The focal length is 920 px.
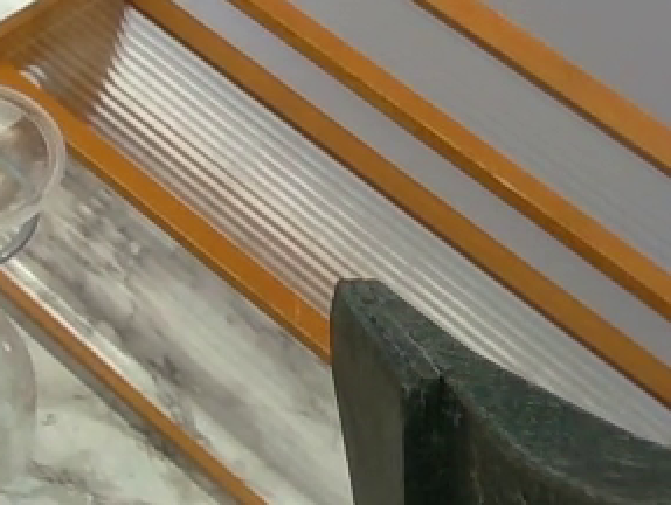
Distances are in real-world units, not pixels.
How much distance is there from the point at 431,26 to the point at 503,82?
49mm

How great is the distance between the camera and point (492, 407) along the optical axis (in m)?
0.095

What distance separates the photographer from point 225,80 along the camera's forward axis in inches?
24.60

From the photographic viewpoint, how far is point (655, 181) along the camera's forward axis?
1.627 ft

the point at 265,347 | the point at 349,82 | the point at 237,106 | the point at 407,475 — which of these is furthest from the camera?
the point at 265,347

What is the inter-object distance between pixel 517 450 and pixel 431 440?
0.058ft

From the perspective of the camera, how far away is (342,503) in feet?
2.093

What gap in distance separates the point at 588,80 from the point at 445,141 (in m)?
0.103

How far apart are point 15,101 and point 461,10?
0.266m

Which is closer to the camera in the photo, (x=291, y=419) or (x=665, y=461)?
(x=665, y=461)

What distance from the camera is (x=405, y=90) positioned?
1.448 feet

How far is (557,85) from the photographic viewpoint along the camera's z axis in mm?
482

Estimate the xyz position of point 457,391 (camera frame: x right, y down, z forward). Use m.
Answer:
(0.012, 0.014, 0.099)

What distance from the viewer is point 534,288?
1.913 feet

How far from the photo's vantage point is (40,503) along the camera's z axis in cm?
56.6

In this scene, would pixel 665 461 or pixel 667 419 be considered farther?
pixel 667 419

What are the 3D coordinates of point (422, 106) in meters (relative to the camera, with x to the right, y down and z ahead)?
(0.039, -0.069, 0.439)
